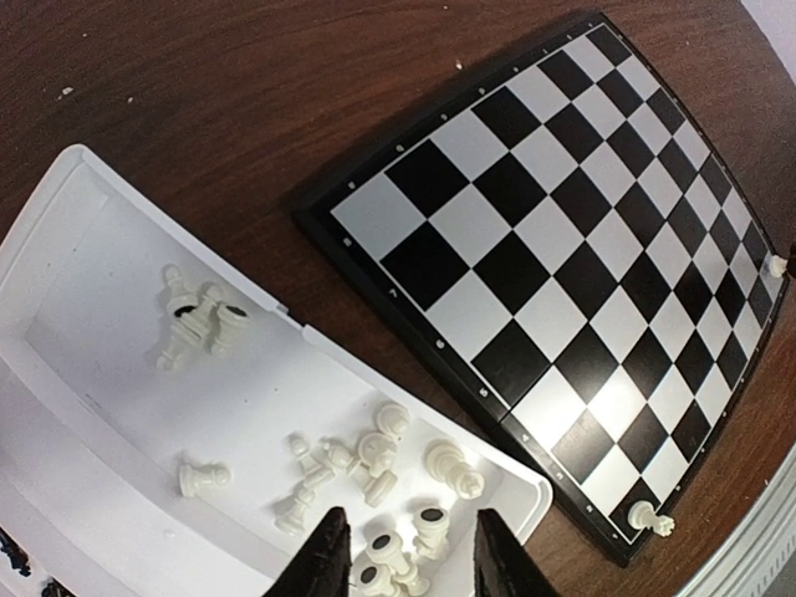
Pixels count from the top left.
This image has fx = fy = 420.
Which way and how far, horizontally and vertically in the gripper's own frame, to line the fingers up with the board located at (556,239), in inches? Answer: right by 3.0 inches, up by 1.4 inches
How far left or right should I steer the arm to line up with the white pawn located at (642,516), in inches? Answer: right by 5.2 inches
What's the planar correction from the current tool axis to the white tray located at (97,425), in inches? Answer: left by 6.0 inches, down by 1.2 inches
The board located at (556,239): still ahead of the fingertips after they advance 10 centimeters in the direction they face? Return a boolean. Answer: true
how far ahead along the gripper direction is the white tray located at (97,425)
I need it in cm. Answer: around 5.8 centimeters
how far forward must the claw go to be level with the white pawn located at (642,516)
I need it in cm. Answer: around 7.0 centimeters
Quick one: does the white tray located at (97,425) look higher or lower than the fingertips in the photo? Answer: higher
